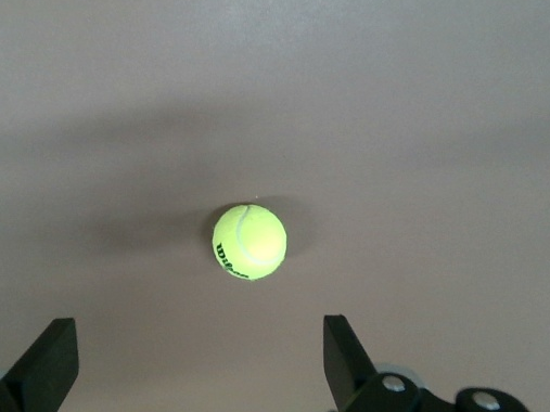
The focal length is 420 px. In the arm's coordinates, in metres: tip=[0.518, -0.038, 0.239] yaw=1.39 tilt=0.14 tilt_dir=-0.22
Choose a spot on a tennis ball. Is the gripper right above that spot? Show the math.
Tennis ball: at (248, 241)
Spot straight below the gripper: (215, 169)
Error right in the picture ≈ 0.029 m
Error up in the picture ≈ -0.051 m
Picture right, in the arm's axes = (cos(yaw), sin(yaw)) = (cos(1.39), sin(1.39)) = (0.180, 0.984)
Picture up, in the arm's axes = (-sin(yaw), cos(yaw)) = (-0.984, 0.180)
Move = error right × picture right + error up × picture up = 0.029 × (0.180, 0.984) + (-0.051) × (-0.984, 0.180) = (0.055, 0.019) m
New position = tip + move = (0.518, -0.038) + (0.055, 0.019) = (0.573, -0.019) m
Length of the move = √(0.055² + 0.019²) = 0.058 m
Lined up (within 0.02 m)? 0.058 ≥ 0.02, so no
